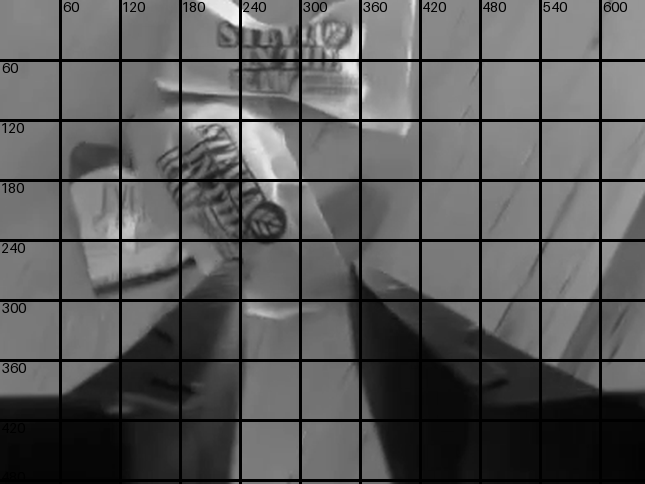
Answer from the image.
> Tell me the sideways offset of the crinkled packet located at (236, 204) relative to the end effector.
Left: 14 mm
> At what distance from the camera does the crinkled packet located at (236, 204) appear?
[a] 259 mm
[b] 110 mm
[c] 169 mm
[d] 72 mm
b
